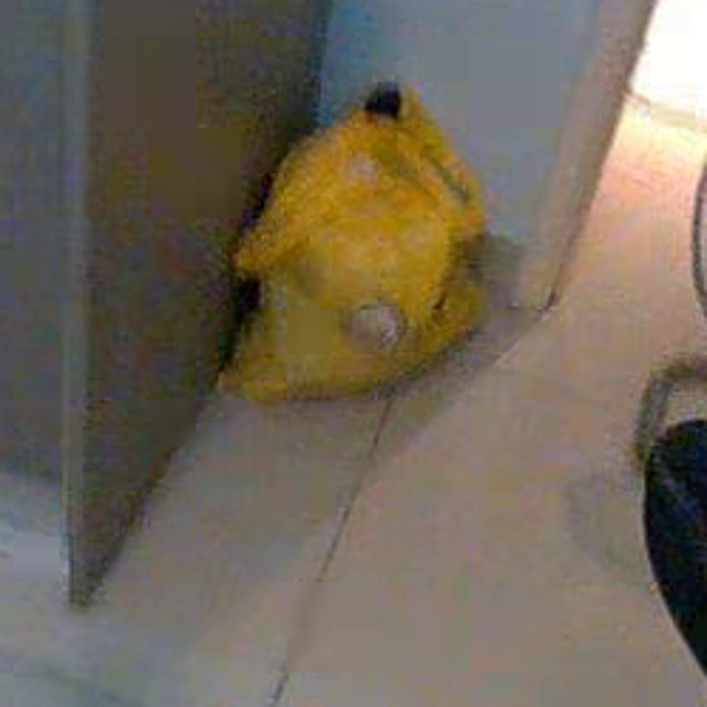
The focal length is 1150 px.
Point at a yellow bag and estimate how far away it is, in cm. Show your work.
Position in the image: (356, 254)
Endpoints: (350, 390), (359, 112)
Span in the image = √((359 − 350)² + (390 − 112)²) = 278 px
True span ≈ 25.3 cm
Depth = focal length × true span / span in the image = 1150 × 25.3 / 278 = 104.7 cm
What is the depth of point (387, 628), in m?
0.915
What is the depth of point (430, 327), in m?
1.073
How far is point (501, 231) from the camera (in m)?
1.189
